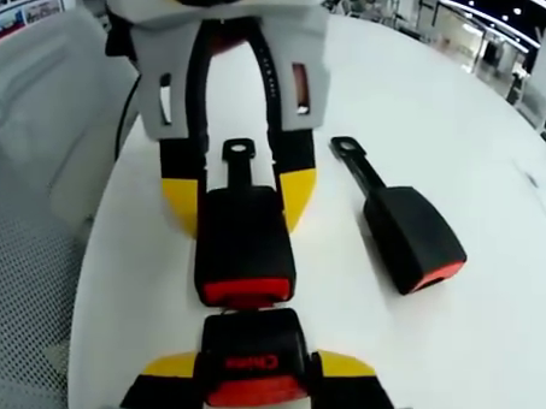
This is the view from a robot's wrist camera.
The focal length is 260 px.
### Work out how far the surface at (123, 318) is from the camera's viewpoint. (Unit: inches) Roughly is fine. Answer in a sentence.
The surface at (123, 318) sits 5 inches from the camera.

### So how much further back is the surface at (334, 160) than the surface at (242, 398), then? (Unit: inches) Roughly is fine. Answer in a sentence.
Relative to the camera, the surface at (334, 160) is deeper than the surface at (242, 398) by 5 inches.

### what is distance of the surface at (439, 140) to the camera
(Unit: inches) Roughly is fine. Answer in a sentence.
Seen from the camera, the surface at (439, 140) lies at a depth of 11 inches.

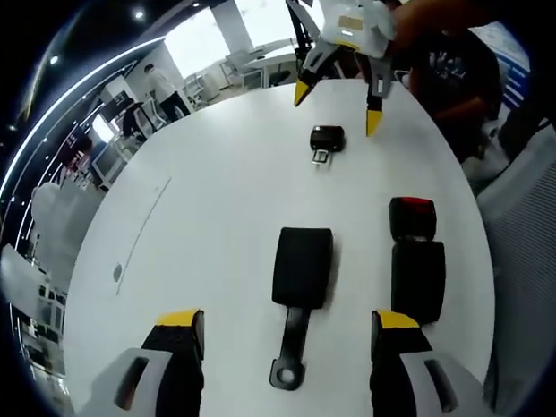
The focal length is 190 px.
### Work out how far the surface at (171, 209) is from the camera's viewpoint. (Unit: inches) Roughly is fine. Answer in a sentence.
The surface at (171, 209) sits 13 inches from the camera.

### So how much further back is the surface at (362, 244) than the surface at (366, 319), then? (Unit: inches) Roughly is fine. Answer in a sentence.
Relative to the camera, the surface at (362, 244) is deeper than the surface at (366, 319) by 2 inches.

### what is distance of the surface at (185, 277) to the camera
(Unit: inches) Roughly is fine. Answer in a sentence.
Seen from the camera, the surface at (185, 277) lies at a depth of 9 inches.

